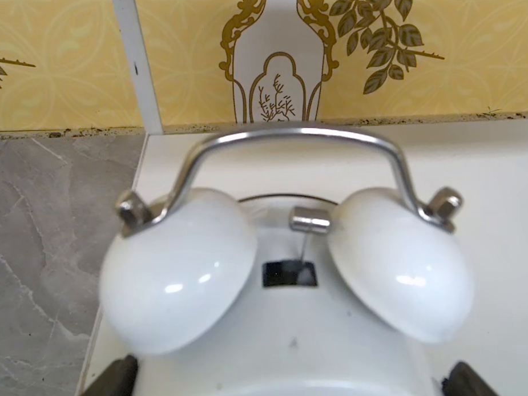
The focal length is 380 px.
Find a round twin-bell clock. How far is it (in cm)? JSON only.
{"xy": [273, 303], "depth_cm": 7.7}
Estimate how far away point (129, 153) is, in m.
0.495
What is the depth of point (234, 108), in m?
0.561
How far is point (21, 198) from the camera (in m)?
0.432
